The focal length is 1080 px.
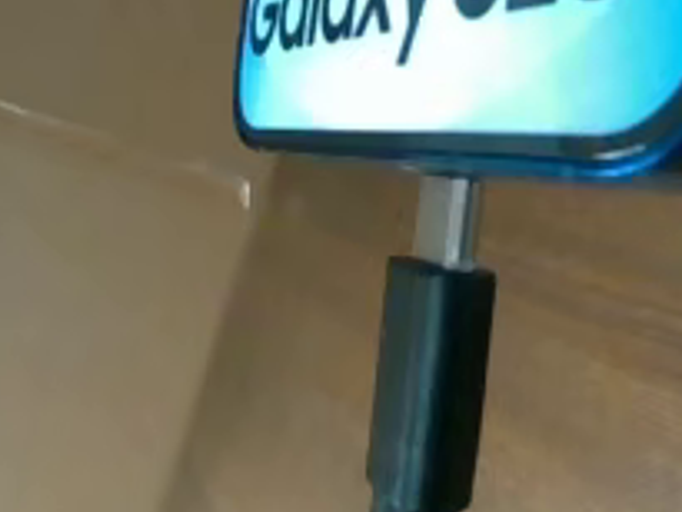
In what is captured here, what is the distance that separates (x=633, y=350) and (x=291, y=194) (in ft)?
1.50

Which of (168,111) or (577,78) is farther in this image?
(168,111)

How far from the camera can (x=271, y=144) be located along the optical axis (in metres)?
0.10

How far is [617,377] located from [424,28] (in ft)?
1.19

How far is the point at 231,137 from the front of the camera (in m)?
0.88

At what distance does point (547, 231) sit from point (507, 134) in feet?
1.43

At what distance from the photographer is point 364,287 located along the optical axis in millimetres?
661

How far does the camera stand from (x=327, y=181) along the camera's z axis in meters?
0.78

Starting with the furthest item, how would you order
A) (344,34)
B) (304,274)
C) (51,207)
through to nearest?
1. (51,207)
2. (304,274)
3. (344,34)

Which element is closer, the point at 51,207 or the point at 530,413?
the point at 530,413

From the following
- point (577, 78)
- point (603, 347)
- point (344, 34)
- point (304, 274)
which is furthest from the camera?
point (304, 274)

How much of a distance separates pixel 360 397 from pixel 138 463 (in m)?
0.35

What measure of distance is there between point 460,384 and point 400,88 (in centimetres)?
2.5

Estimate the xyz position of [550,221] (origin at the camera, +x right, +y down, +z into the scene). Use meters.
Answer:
(0.097, -0.016, 0.490)

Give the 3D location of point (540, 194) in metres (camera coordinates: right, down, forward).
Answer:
(0.095, -0.029, 0.507)

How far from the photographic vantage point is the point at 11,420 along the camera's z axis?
870 mm

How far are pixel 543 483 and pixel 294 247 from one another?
385mm

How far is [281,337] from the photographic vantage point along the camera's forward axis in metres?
0.77

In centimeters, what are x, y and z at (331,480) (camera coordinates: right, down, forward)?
(-0.5, 12.9, 62.7)

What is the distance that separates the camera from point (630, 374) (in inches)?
16.08

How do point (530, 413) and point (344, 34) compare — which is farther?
point (530, 413)

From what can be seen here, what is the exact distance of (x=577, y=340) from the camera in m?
0.45

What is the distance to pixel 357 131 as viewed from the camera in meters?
0.08
